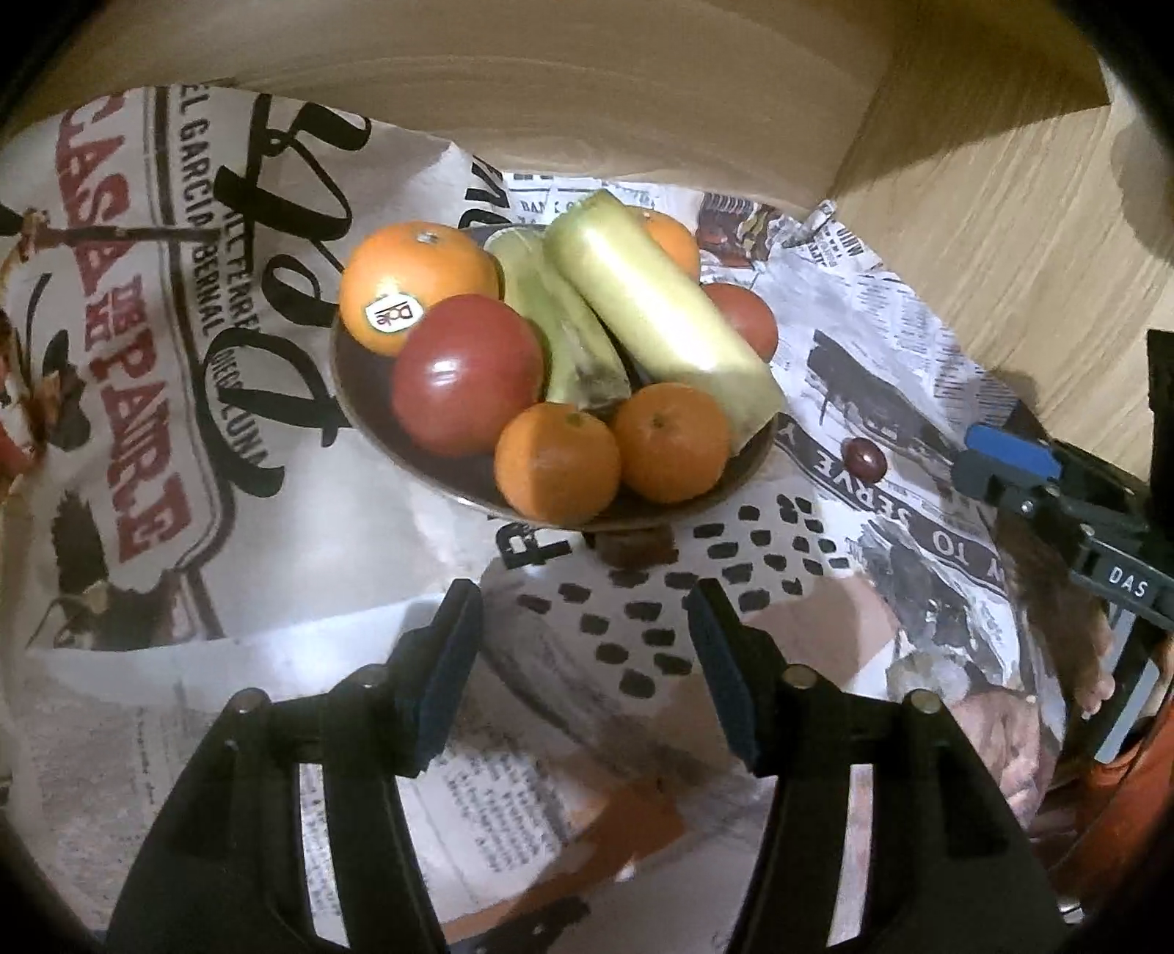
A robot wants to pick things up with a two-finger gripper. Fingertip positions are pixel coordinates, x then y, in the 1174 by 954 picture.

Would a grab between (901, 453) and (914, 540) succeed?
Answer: No

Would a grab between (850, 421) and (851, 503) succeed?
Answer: Yes

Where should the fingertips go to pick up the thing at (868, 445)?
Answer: [[833, 444], [889, 483]]

